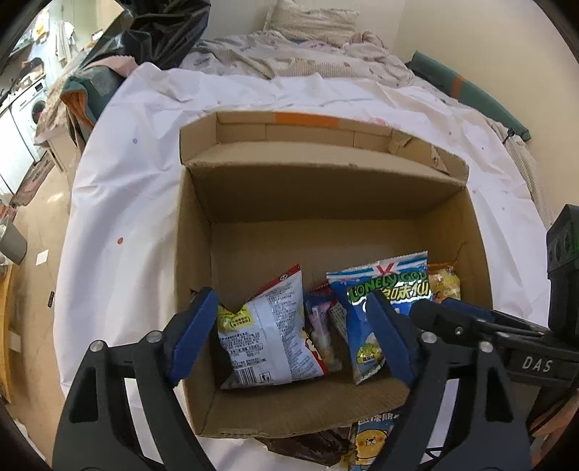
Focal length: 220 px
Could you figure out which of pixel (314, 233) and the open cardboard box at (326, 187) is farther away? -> pixel (314, 233)
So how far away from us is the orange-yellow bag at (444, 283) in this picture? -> 19.1cm
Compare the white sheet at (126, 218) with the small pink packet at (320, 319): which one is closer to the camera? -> the small pink packet
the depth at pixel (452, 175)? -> 21.1cm
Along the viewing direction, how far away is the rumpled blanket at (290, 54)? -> 65.2cm
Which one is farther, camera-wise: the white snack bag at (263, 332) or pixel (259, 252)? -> pixel (259, 252)
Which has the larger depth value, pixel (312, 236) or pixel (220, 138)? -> pixel (220, 138)
